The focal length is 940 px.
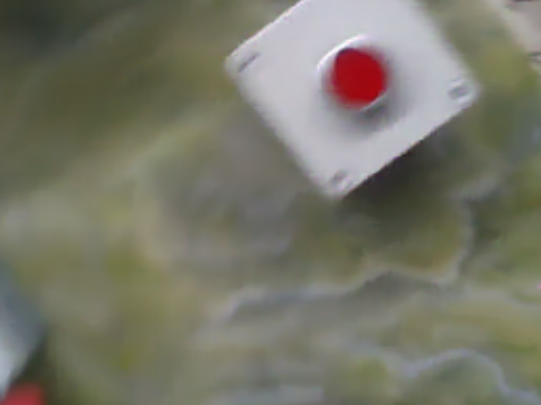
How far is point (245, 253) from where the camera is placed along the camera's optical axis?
0.467 metres

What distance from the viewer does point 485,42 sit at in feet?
1.503

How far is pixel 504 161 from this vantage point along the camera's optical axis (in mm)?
465

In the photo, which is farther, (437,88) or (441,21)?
(441,21)

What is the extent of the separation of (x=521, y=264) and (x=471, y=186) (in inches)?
1.82

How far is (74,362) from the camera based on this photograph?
472mm

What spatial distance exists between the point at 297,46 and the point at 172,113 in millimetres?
104

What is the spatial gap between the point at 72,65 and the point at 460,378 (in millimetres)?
247

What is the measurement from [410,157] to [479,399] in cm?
12.7

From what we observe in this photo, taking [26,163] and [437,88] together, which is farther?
[26,163]

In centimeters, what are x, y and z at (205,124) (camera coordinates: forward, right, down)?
(45.9, -3.2, -3.8)

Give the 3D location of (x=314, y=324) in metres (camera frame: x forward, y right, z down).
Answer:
(0.473, 0.022, 0.061)

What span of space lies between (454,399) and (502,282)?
64mm

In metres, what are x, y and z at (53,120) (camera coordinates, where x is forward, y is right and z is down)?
(0.456, -0.106, -0.040)

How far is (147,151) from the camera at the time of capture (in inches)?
18.10

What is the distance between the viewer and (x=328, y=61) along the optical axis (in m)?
0.363

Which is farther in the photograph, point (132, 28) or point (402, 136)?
point (132, 28)

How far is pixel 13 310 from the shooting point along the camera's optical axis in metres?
0.444

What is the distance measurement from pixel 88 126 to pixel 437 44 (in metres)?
0.177

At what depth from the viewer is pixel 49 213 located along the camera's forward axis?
46.2 centimetres

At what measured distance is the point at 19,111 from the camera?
45.5cm
